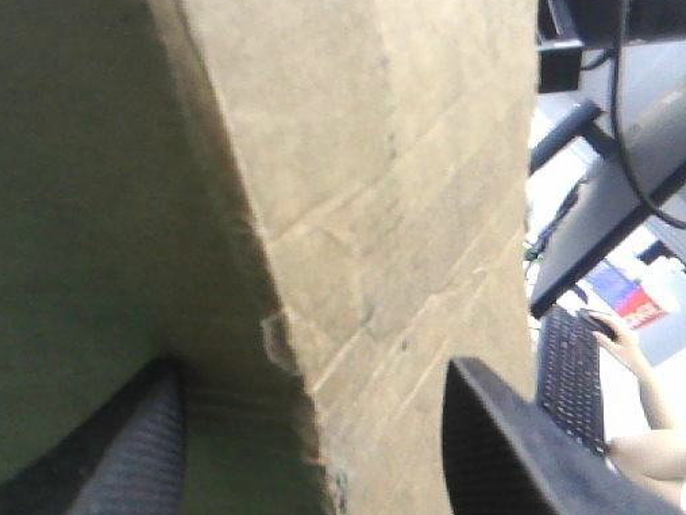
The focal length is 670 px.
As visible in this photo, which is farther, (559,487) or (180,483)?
(180,483)

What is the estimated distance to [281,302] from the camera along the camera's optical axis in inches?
4.17

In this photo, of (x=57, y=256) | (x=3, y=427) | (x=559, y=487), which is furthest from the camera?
(x=3, y=427)

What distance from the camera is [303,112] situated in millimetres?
108

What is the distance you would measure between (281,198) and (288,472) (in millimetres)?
53

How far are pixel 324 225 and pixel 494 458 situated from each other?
47 mm

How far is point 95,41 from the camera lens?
0.280ft

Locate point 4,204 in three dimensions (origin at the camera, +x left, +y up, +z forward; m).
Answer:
(0.056, 0.009, 0.109)

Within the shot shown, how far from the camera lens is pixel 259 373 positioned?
0.11 meters

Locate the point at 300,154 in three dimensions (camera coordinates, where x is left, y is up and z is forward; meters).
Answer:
(0.007, 0.017, 0.108)

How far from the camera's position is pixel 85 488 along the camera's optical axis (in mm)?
76

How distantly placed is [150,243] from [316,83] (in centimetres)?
3.8

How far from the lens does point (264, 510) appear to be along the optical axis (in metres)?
0.14

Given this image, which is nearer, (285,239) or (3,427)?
(285,239)

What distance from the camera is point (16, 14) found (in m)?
0.09

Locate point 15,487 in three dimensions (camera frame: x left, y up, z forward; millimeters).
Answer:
(37, -26, 76)

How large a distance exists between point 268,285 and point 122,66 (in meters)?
0.04

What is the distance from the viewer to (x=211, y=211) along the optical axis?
0.311ft

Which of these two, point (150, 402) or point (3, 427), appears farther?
point (3, 427)

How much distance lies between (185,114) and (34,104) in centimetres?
2.6

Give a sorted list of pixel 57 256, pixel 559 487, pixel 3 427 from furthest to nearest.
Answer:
pixel 3 427 > pixel 57 256 > pixel 559 487

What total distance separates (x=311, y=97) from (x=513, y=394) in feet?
0.18

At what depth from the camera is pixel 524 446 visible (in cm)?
8.8
